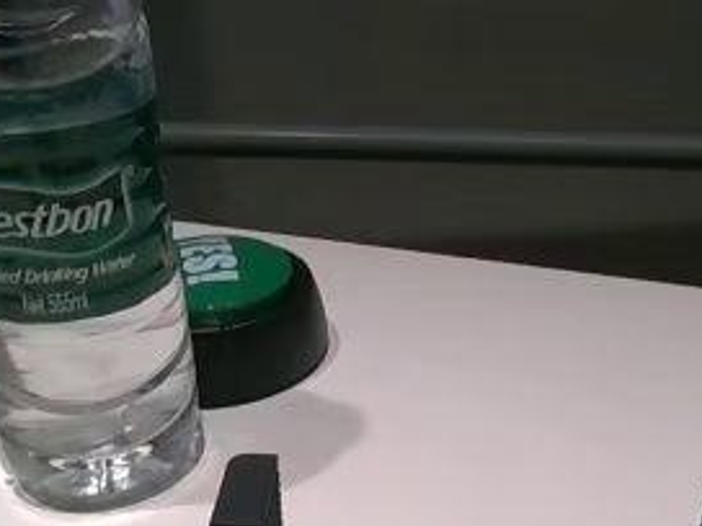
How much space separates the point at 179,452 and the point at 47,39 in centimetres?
13.3

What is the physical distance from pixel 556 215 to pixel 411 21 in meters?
0.223

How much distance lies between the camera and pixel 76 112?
0.261 m

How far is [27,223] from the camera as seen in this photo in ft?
0.877

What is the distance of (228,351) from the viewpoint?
358 millimetres

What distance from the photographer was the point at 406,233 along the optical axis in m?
1.001

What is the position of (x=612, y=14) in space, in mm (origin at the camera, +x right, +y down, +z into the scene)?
(218, -206, 851)

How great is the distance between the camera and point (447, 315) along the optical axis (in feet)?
1.383

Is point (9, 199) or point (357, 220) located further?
point (357, 220)

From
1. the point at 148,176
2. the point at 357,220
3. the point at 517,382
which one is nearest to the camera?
the point at 148,176

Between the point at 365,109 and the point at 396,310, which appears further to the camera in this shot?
the point at 365,109

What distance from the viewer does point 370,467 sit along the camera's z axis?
1.072 ft

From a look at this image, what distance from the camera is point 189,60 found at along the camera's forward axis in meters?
0.951

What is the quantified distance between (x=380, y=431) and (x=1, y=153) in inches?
6.06

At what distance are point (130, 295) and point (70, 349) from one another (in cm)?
2.2

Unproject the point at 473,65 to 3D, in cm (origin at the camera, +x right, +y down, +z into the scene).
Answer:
(10.7, -17.0, 89.6)

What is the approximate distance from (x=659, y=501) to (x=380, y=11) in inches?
25.89

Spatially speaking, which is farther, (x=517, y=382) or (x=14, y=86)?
(x=517, y=382)

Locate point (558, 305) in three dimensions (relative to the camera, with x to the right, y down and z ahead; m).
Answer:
(0.088, 0.018, 0.425)

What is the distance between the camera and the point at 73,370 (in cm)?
28.9

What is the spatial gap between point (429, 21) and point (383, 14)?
0.132ft

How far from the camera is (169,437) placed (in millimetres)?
316

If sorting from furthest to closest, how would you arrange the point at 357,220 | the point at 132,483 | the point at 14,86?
the point at 357,220 → the point at 132,483 → the point at 14,86
